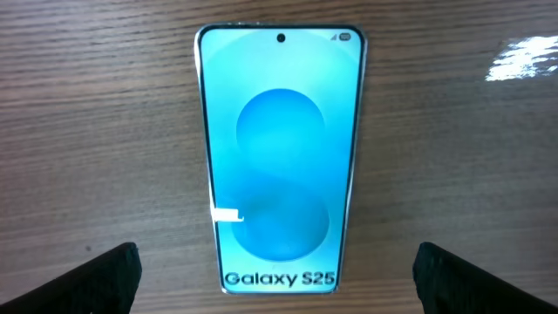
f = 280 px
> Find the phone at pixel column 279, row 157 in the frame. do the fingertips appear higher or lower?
lower
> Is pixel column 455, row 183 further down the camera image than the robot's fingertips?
no
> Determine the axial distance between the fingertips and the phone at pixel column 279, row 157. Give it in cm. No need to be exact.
6 cm
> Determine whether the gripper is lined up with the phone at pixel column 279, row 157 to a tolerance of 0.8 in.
yes
